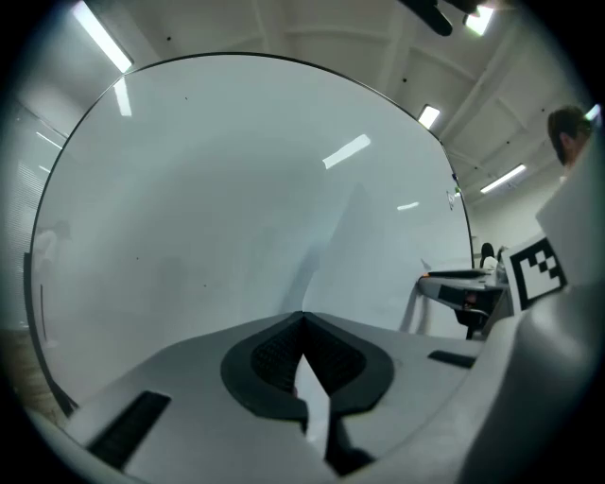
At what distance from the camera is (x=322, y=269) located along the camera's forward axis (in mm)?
152

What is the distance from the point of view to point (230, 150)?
0.14m

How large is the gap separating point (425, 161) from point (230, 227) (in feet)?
1.52

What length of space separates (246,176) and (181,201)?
7.4 centimetres

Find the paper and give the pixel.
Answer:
[379, 268]

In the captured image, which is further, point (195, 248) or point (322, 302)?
point (322, 302)

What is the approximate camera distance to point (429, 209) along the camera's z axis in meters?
0.23

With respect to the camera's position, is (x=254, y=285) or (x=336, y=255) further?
(x=336, y=255)

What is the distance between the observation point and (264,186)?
146mm

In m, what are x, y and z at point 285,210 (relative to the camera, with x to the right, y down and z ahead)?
(-0.019, -0.033, 0.148)

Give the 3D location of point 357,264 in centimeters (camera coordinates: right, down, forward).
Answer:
(6.8, 2.8, 16.8)

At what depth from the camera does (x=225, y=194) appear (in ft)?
0.43

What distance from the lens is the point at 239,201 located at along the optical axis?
0.14 m

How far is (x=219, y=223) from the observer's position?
0.13m

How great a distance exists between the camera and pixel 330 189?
16.8 centimetres

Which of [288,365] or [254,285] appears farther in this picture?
[254,285]

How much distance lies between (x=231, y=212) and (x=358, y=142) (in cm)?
22.8

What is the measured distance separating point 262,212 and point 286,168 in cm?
6.3
